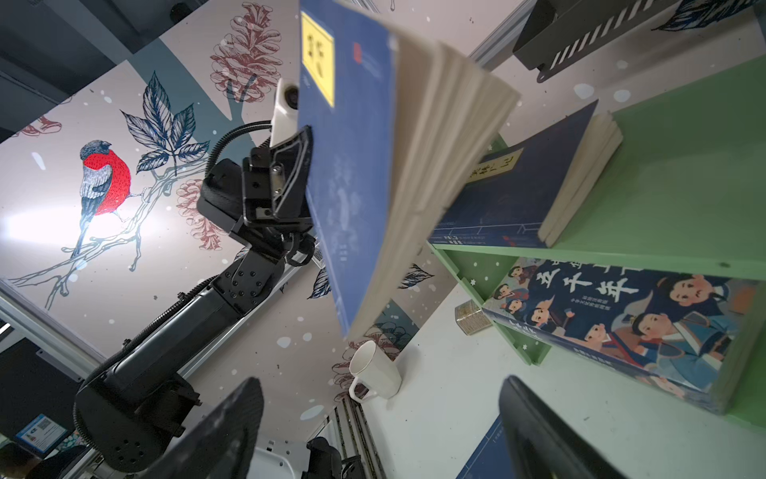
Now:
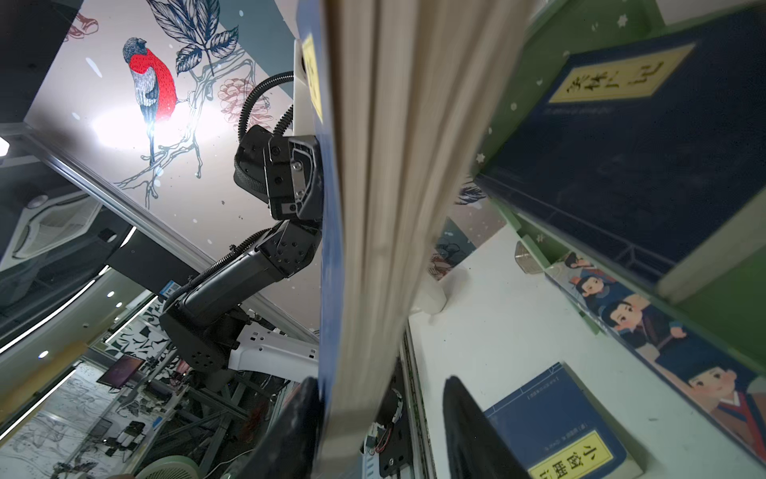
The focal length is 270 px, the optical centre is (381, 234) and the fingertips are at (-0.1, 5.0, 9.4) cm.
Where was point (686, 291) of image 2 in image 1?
[554, 235]
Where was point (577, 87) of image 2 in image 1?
[475, 174]
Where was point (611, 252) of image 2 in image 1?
[514, 230]
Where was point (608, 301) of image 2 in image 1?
[527, 311]
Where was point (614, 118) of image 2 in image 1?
[498, 182]
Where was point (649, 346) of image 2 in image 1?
[558, 328]
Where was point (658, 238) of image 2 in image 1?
[533, 217]
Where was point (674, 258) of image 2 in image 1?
[542, 220]
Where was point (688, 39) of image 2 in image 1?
[520, 146]
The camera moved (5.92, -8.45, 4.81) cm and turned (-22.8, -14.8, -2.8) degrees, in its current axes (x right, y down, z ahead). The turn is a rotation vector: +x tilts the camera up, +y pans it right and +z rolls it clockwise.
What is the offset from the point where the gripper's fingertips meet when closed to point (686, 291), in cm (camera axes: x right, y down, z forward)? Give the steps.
In image 1: (554, 235)
Lens distortion: small
Without the rotation = (554, 235) rotated by (22.8, 14.8, 2.8) degrees = (702, 120)
Parallax in y = 120 − 291 = -171 px
Pixels from centre = 120 − 234 = -114 px
Depth = (focal length × move down − pixels from centre × move ahead) / parallax = (270 × (-8.45) − (-114) × 4.81) / (-171) = (-2281.5 − (-548.34)) / (-171) = -1733.16 / (-171) = 10.1 cm
Right of the camera ≈ 11.5 cm
Down from the camera ≈ 2.0 cm
Offset = (right, down, depth) − fingertips = (11.5, 2.0, 10.1) − (-0.1, 5.0, 9.4) = (11.6, -3.0, 0.7) cm
If I closed now, would that point be between the fingertips? no
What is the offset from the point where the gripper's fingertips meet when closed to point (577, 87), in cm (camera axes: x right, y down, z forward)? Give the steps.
In image 1: (475, 174)
Lens distortion: small
Without the rotation = (475, 174) rotated by (22.8, 14.8, 2.8) degrees = (604, 29)
Parallax in y = 29 − 87 = -58 px
Pixels from centre = 29 − 234 = -205 px
Depth = (focal length × move down − pixels from centre × move ahead) / parallax = (270 × (-8.45) − (-205) × 4.81) / (-58) = (-2281.5 − (-986.05)) / (-58) = -1295.45 / (-58) = 22.3 cm
Right of the camera ≈ 16.3 cm
Down from the camera ≈ -11.5 cm
Offset = (right, down, depth) − fingertips = (16.3, -11.5, 22.3) − (-0.1, 5.0, 9.4) = (16.4, -16.5, 12.9) cm
If I closed now, would that point be between the fingertips? no
